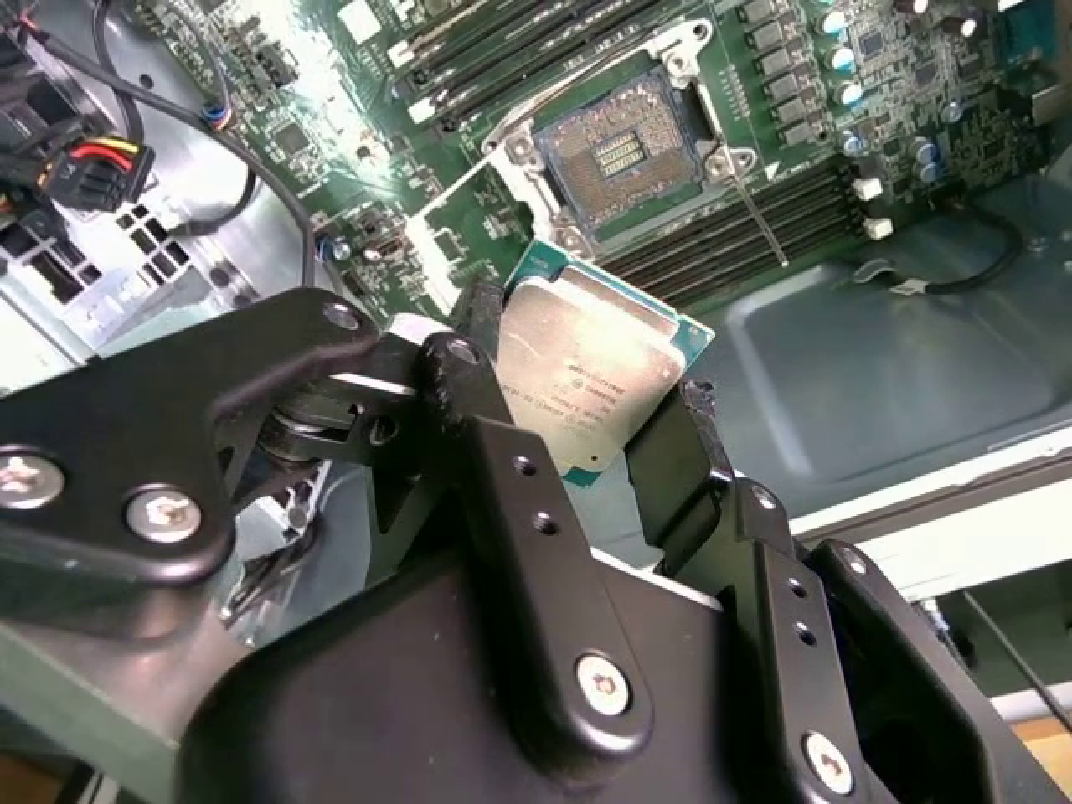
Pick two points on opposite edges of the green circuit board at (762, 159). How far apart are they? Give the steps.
True size ≈ 33.5 cm
Edge pixels: (265, 159), (1039, 159)
Apparent size = 1039 - 265 = 774 px
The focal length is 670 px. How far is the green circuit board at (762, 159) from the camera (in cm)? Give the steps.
Distance = focal length · true size / apparent size = 670 · 33.5 / 774 = 29.0 cm
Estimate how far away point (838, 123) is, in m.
0.28
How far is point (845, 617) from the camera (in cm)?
10.6
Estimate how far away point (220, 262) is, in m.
0.33
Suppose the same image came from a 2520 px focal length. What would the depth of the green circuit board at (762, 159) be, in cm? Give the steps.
Distance = focal length · true size / apparent size = 2520 · 33.5 / 774 = 109.1 cm
